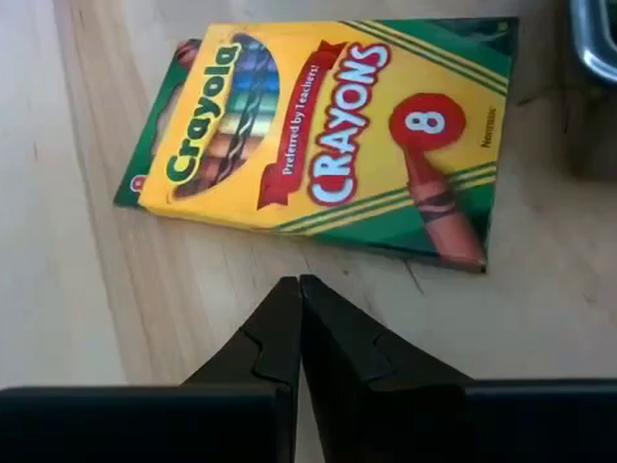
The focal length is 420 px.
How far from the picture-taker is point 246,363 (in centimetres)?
6.4

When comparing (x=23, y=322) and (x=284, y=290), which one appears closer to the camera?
(x=284, y=290)

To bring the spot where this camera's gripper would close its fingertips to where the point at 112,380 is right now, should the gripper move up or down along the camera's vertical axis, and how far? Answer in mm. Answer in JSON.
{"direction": "down", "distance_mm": 24}

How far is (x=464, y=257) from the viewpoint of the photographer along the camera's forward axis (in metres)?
0.100

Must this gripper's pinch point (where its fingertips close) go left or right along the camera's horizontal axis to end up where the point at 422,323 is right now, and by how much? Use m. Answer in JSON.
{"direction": "right", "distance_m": 0.027}

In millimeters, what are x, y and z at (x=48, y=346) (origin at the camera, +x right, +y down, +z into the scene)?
(-82, 36, 125)

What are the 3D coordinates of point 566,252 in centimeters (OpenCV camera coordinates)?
(6.0, 0.5, 10.4)

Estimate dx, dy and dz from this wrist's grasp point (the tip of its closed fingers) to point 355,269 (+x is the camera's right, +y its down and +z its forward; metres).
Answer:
(0.012, -0.009, 0.004)

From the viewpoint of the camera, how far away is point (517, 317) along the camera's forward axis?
10.1 centimetres

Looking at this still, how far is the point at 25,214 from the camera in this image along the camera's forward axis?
5.80 inches

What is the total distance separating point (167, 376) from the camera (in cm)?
11.4

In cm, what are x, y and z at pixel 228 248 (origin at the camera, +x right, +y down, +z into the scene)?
(-2.4, 0.5, 12.4)

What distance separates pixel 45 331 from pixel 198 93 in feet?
0.299

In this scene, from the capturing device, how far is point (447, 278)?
0.352ft

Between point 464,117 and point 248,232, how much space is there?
6.5 centimetres

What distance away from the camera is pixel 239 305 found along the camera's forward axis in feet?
0.383

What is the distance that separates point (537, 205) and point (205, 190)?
0.087 metres

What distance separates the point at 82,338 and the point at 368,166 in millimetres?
99

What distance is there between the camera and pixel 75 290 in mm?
131

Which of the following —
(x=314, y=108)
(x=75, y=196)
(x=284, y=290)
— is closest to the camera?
(x=284, y=290)

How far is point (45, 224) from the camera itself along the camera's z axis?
0.471 ft

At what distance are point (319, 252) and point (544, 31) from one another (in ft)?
0.295

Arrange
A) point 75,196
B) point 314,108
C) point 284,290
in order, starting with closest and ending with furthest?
point 284,290 < point 314,108 < point 75,196

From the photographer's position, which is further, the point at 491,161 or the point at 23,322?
the point at 23,322

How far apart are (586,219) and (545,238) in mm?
10

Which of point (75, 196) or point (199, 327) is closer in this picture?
point (199, 327)

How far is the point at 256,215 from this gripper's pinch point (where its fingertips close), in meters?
0.027
